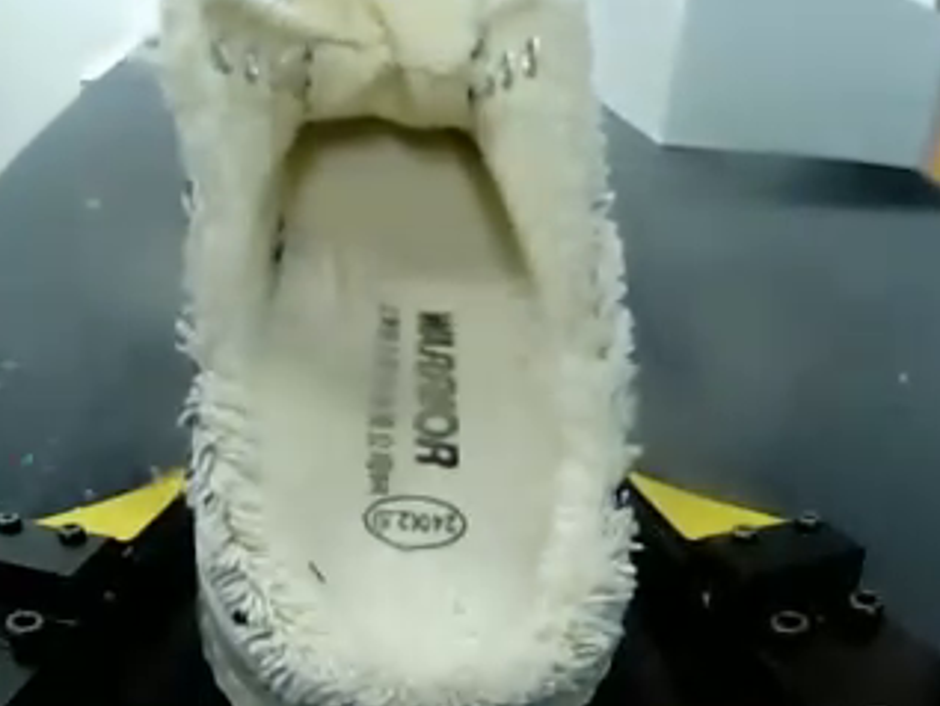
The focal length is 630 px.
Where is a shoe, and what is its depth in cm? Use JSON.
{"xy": [407, 318], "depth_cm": 14.5}
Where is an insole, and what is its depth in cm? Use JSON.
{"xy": [401, 387], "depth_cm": 13.0}
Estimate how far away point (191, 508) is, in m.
0.095
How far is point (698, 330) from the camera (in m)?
0.196
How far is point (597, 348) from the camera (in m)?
0.099
